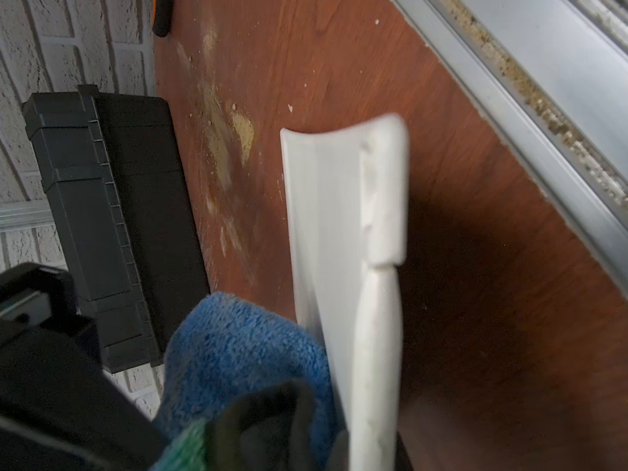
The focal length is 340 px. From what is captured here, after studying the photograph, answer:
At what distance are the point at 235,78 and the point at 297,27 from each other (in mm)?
134

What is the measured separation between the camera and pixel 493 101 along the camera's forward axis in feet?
0.416

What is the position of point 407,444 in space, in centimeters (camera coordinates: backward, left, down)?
(-22.2, -6.4, 13.4)

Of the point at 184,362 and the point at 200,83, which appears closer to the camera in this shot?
the point at 184,362

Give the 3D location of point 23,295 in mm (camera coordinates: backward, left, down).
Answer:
(-137, 99, 20)

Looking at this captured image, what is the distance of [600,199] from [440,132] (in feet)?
0.235

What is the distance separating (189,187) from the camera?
642mm

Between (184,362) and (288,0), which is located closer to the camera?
(184,362)

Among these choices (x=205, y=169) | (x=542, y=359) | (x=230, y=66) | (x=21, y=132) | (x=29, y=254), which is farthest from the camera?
(x=29, y=254)

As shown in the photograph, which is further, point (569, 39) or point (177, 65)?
point (177, 65)

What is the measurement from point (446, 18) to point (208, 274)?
57.4cm

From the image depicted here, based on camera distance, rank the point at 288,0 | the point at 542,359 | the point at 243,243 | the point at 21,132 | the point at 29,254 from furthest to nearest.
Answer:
the point at 29,254
the point at 21,132
the point at 243,243
the point at 288,0
the point at 542,359

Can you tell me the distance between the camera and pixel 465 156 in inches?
5.59

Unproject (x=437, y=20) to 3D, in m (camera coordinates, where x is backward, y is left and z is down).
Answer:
(-0.143, -0.054, -0.086)

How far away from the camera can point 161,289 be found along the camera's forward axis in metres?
0.593

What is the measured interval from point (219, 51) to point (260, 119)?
0.349 ft

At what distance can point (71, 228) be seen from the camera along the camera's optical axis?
54.3 centimetres

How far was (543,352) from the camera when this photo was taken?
0.409 ft

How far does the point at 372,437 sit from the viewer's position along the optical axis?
0.208ft

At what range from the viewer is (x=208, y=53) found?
0.411 m

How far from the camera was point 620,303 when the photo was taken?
99 millimetres

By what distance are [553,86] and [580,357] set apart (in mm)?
93

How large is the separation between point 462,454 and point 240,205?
0.336 m
